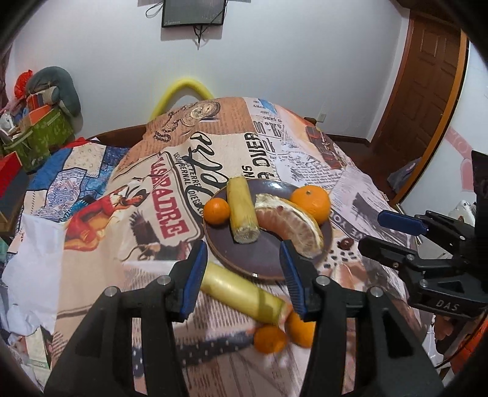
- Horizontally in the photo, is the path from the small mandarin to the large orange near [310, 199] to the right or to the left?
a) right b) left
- a) right
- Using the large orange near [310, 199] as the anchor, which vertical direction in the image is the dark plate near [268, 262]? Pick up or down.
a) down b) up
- a) down
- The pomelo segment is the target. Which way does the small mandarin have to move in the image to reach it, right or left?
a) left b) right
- b) right
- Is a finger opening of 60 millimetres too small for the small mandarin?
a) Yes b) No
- b) No
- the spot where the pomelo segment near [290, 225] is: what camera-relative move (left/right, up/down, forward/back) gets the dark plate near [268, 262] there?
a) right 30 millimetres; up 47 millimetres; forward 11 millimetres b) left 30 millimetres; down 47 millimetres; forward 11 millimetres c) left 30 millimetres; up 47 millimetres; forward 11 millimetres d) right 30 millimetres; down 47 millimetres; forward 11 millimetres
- a) right 30 millimetres; up 47 millimetres; forward 11 millimetres
